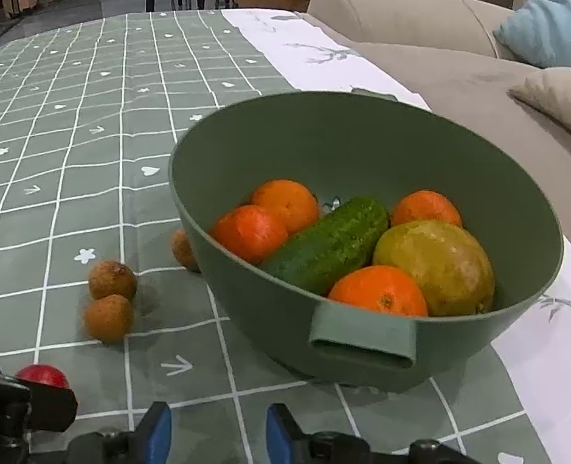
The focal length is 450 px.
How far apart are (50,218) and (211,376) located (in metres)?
0.182

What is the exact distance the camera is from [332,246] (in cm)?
21.5

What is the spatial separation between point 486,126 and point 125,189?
16.18 inches

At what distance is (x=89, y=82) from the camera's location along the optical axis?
0.530 m

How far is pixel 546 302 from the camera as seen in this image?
0.274m

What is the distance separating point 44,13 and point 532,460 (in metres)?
4.459

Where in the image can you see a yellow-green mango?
(437,267)

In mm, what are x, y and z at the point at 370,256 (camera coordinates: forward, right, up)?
(239, 45, -12)

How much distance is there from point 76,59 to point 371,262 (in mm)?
607

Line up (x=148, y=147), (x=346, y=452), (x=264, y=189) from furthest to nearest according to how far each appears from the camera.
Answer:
1. (x=148, y=147)
2. (x=264, y=189)
3. (x=346, y=452)

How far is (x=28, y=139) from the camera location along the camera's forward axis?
0.404m

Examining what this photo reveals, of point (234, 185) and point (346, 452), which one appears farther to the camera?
point (234, 185)

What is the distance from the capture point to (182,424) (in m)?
0.186

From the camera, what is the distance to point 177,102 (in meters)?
0.467

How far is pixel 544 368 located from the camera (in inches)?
9.02

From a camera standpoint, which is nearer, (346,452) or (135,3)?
(346,452)

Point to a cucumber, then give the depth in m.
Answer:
(328, 245), 0.212 m

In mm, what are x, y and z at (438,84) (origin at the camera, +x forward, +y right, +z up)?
(604, 221, 215)

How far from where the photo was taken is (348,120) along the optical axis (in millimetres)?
298
